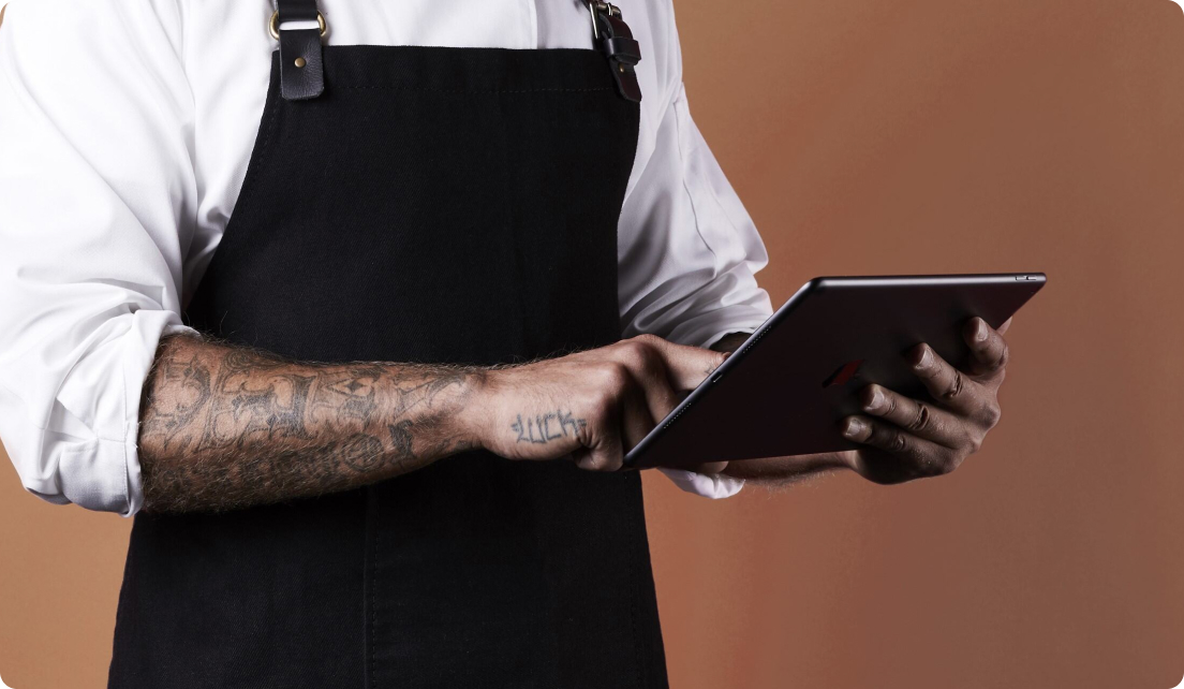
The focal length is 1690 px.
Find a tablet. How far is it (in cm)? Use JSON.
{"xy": [828, 365], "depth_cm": 98.1}
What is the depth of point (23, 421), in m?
1.00
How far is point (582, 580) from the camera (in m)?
1.18
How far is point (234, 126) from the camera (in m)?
1.08
